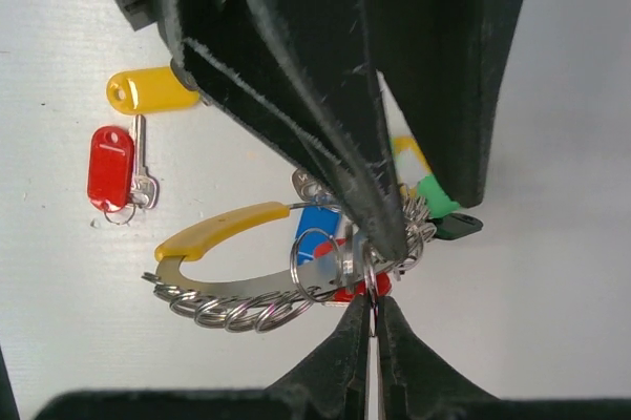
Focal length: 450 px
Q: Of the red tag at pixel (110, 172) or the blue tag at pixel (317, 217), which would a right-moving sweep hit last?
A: the blue tag
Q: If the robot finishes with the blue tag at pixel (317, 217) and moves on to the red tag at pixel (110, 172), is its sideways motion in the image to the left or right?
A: left
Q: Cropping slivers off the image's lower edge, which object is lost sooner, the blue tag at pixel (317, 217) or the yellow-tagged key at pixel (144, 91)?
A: the blue tag
